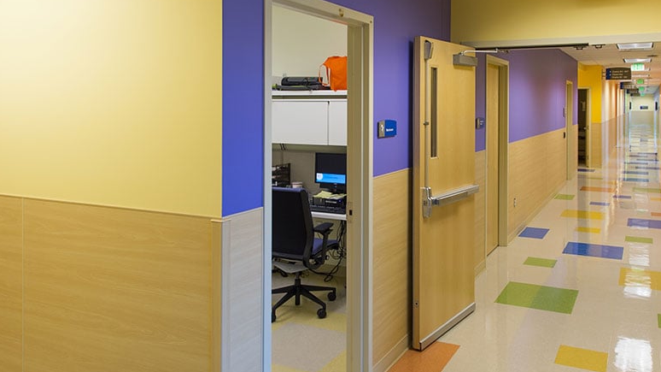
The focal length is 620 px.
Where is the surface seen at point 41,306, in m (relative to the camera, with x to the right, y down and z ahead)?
(-1.23, 0.52, 2.77)

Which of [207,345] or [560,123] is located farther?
[560,123]

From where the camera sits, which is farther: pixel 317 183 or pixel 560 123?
pixel 560 123

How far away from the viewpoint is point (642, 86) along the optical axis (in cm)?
2724

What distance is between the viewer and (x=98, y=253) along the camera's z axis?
2571mm

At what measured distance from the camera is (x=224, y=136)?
228 cm

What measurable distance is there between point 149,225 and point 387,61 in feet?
5.96

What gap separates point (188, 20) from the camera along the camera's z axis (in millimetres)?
2315

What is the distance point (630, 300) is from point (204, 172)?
410 cm

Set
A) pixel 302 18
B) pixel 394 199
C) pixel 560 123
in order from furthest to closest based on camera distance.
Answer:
pixel 560 123
pixel 302 18
pixel 394 199

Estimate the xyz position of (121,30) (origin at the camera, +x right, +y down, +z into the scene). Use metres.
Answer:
(-0.79, -0.59, 2.48)

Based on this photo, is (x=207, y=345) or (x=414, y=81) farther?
(x=414, y=81)

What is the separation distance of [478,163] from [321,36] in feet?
6.37

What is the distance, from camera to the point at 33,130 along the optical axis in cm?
278

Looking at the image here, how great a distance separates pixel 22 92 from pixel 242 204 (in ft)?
3.82

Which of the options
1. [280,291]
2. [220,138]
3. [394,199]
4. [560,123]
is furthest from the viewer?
[560,123]

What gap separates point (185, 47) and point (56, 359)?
1.45 metres

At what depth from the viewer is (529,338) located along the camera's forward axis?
417 centimetres

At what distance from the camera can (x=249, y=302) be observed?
243cm

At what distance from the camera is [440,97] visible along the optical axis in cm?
404

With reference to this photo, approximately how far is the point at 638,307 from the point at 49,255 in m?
4.25

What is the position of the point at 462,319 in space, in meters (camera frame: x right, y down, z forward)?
(1.00, 1.01, 4.58)

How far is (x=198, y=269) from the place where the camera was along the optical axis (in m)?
2.33
